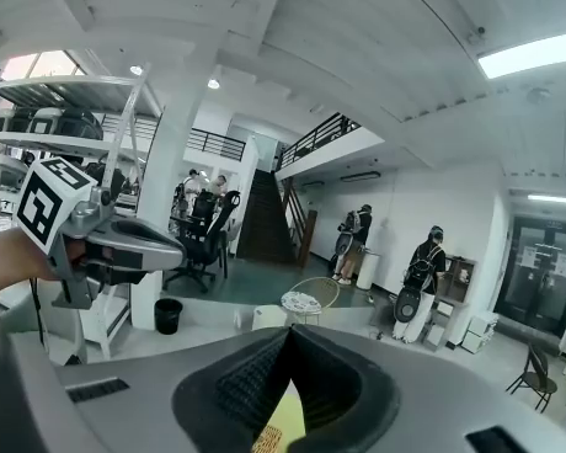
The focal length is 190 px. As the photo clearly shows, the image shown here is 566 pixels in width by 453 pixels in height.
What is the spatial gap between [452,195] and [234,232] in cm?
335.7

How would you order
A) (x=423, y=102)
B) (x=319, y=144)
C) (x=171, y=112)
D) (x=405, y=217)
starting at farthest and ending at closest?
(x=319, y=144)
(x=405, y=217)
(x=423, y=102)
(x=171, y=112)

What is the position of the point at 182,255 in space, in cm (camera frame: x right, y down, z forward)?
(-11.5, 3.2, 19.9)

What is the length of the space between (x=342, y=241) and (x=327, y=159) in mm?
1716

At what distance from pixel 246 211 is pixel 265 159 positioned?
4.553 meters

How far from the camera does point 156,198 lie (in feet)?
4.338

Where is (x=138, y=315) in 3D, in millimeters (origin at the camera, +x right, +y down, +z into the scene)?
(-1285, 769, 1320)

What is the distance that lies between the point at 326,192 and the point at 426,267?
13.673ft

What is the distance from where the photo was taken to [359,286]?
3201mm

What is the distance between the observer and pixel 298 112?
7.066 m

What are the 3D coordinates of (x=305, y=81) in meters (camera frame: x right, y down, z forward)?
(0.204, -1.434, 1.569)

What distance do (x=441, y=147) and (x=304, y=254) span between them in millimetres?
3113

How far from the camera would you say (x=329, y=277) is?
11.605 ft

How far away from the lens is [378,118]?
74.51 inches

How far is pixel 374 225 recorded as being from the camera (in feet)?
12.100

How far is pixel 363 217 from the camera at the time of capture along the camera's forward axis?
3.357m

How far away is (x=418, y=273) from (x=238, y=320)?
7.216ft

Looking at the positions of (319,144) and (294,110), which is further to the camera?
(294,110)

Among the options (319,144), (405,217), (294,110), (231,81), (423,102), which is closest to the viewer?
(423,102)

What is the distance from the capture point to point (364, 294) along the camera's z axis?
9.350ft

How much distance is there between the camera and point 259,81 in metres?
5.786

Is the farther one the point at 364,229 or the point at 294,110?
the point at 294,110

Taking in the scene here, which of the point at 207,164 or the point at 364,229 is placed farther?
the point at 207,164
